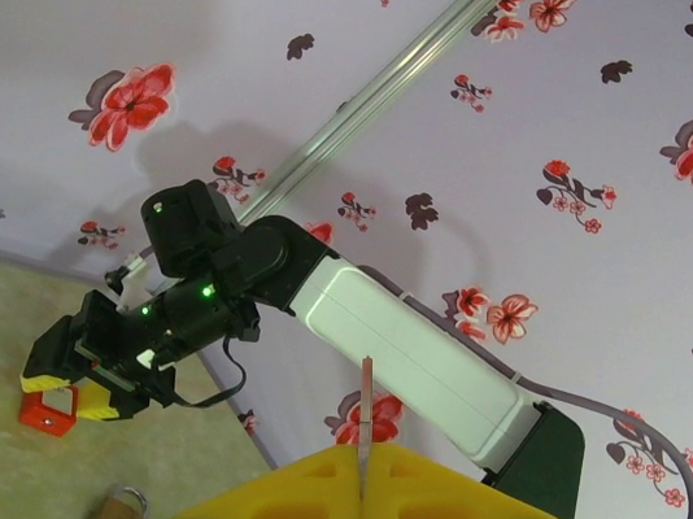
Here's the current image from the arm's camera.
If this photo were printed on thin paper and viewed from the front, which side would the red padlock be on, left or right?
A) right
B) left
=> B)
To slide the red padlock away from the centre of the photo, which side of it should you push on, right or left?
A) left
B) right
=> B)
